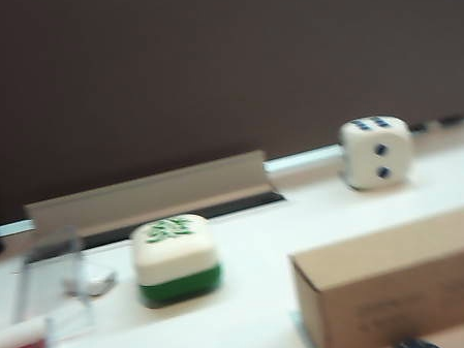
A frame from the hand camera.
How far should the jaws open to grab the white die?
Roughly 8.8 centimeters.
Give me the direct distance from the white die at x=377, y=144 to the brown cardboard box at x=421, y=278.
Roughly 31.2 centimeters.
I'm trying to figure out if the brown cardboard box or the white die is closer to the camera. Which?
The brown cardboard box.
